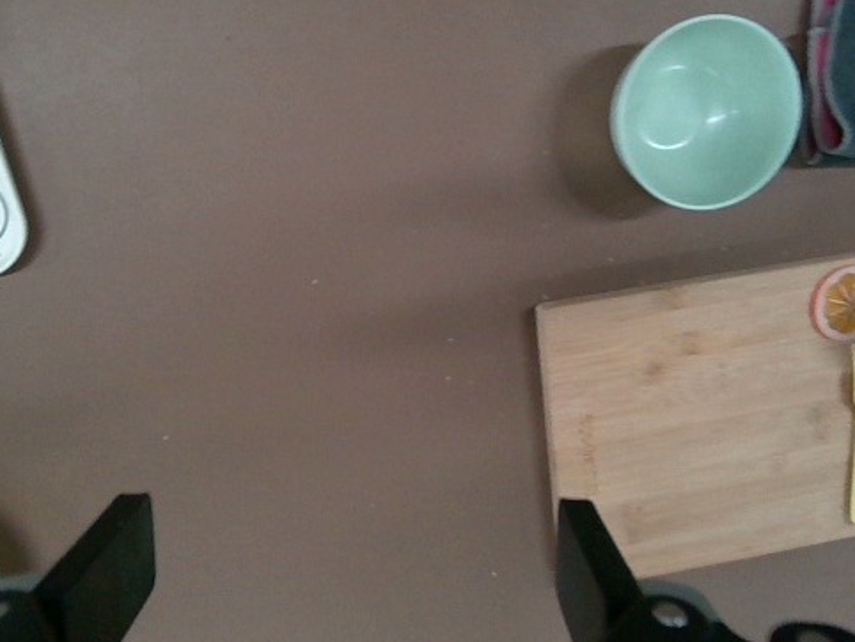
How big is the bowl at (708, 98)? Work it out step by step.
True size ≈ 11.6 cm
Edges: (645, 48), (773, 176)
Size in pixels = √((773 − 645)² + (176 − 48)²) = 181 px
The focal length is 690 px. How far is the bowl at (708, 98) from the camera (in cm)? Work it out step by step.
Distance from the camera = focal length × true size / size in pixels = 690 × 11.6 / 181 = 44.2 cm
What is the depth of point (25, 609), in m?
0.107
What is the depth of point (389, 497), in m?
0.520
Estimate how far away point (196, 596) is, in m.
0.523
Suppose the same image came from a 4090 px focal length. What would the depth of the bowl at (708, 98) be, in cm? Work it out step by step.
Distance from the camera = focal length × true size / size in pixels = 4090 × 11.6 / 181 = 262.1 cm
